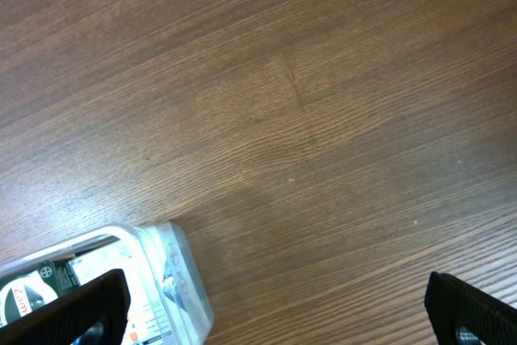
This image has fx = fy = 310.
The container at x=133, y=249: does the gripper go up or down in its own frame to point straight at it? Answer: Move the gripper down.
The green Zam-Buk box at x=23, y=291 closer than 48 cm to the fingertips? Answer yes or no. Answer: Yes.
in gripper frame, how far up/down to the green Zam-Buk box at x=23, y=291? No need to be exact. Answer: Shift 11 cm down.
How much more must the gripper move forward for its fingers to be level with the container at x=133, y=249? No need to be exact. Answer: That'd be 9 cm.
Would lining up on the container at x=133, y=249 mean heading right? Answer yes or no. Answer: No.
